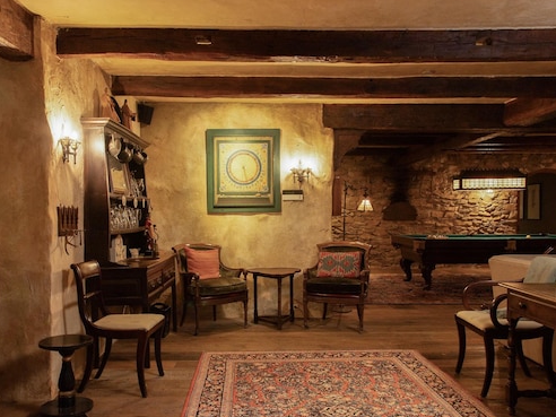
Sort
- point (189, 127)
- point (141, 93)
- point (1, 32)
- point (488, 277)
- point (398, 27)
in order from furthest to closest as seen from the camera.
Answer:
point (488, 277) > point (189, 127) > point (141, 93) > point (398, 27) > point (1, 32)

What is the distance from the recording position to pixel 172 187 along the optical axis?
19.8ft

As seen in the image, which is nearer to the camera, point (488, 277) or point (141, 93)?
point (141, 93)

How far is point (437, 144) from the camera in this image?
28.7ft

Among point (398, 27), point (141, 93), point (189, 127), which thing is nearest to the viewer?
point (398, 27)

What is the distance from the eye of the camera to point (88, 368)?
11.3ft

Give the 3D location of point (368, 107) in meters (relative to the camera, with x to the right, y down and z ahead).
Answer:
(1.19, -1.32, 6.17)

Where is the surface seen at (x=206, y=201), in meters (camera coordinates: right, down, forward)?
(-0.94, -0.09, 6.06)

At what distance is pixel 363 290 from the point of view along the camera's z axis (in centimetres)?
535

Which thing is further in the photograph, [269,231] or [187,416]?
[269,231]

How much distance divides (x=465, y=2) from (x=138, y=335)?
329 centimetres

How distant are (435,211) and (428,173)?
92 centimetres

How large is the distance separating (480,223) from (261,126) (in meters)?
7.26

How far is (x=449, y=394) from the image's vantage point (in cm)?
340

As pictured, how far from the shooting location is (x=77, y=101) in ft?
13.1

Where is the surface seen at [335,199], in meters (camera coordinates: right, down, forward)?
(0.85, -0.13, 6.94)

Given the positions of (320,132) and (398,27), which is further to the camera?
(320,132)

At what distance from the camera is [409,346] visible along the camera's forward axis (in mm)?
4712

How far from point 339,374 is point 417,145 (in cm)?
701

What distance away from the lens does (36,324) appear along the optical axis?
335 cm

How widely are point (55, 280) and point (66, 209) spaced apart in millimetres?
551

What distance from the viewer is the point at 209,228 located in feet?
19.9

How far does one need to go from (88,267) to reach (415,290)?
610cm
